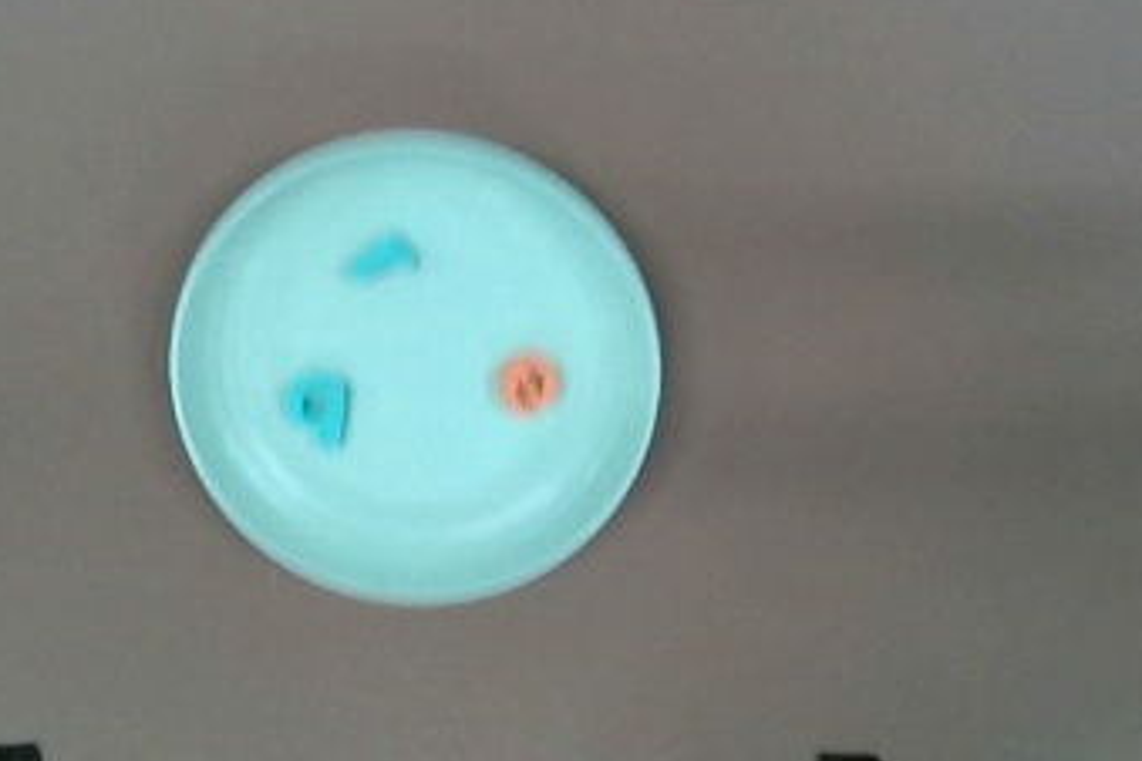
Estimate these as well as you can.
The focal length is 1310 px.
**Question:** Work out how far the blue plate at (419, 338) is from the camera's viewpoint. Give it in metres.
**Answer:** approximately 0.548 m

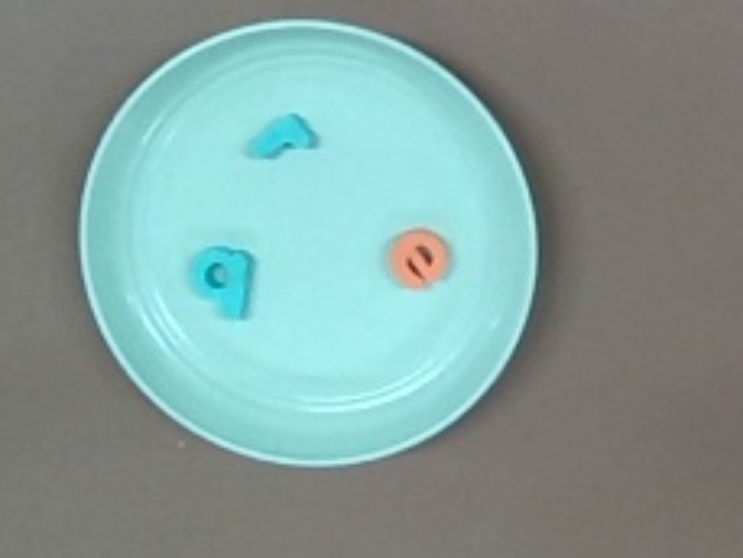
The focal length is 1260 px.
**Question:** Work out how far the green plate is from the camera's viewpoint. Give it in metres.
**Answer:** approximately 0.570 m

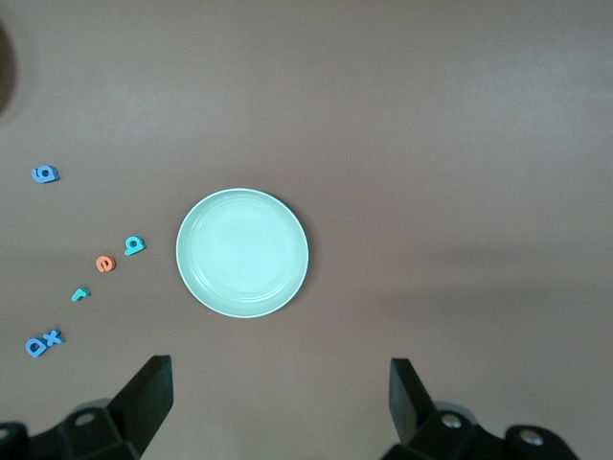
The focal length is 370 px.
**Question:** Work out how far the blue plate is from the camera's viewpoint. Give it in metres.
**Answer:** approximately 0.572 m

